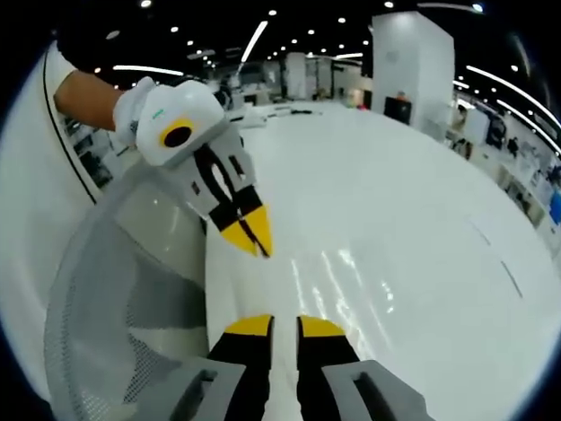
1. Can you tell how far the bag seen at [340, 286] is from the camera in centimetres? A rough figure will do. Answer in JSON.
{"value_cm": 21}
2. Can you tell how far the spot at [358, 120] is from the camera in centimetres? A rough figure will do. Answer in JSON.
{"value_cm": 67}
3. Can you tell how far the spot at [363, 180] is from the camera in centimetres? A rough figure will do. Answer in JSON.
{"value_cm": 37}
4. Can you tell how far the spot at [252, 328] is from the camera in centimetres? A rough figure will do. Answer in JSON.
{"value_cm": 8}
